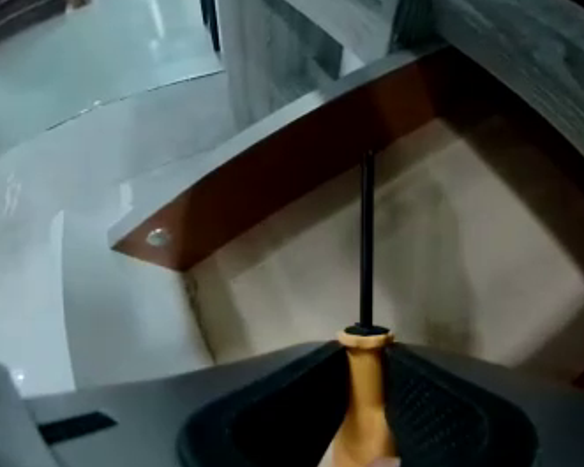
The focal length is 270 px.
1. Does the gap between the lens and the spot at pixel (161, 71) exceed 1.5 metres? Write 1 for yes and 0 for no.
0
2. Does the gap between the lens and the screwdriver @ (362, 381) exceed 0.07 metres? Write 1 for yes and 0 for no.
1
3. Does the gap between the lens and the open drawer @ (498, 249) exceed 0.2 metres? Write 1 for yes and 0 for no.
0
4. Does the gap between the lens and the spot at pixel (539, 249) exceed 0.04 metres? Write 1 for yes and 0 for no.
1
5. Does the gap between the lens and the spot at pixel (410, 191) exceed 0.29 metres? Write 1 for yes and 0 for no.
0
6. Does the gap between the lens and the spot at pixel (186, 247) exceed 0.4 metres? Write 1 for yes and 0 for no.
0
